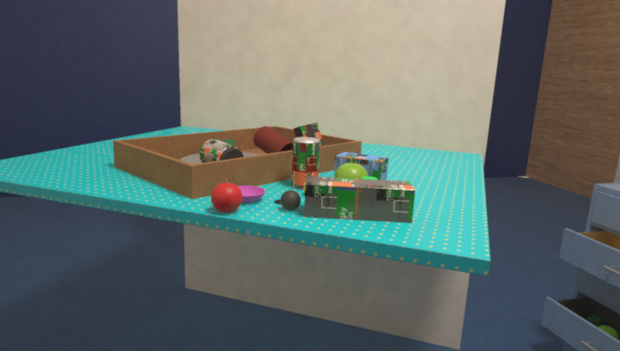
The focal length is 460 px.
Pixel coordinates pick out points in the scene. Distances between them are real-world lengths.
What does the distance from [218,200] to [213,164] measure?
0.153m

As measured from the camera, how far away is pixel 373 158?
114.6 centimetres

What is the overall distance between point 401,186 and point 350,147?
0.477m

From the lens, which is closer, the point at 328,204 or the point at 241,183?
the point at 328,204

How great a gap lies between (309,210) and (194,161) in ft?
1.775

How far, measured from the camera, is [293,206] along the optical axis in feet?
3.080

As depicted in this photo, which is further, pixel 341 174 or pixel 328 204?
pixel 341 174

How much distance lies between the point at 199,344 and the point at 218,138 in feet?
2.957

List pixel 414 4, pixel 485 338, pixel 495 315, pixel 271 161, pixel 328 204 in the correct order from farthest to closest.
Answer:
pixel 495 315
pixel 485 338
pixel 414 4
pixel 271 161
pixel 328 204

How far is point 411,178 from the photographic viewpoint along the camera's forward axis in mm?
1276

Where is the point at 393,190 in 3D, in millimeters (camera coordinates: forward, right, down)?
(895, 164, 29)

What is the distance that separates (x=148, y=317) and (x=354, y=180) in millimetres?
1495

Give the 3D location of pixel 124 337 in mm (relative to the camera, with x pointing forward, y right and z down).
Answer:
(1885, -767, 670)

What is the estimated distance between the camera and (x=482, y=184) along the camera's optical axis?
1243 millimetres

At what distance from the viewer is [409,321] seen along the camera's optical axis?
1.943m

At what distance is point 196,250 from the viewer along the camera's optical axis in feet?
7.360

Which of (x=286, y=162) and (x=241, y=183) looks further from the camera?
(x=286, y=162)

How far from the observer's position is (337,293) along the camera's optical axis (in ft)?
6.662

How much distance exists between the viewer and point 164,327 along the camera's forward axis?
77.49 inches

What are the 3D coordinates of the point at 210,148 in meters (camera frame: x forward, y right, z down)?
(1.171, -0.256, -0.070)

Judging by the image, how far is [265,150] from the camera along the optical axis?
130.2 centimetres

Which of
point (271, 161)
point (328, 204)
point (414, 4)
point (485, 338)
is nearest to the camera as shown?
point (328, 204)

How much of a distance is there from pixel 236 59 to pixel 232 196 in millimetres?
1196
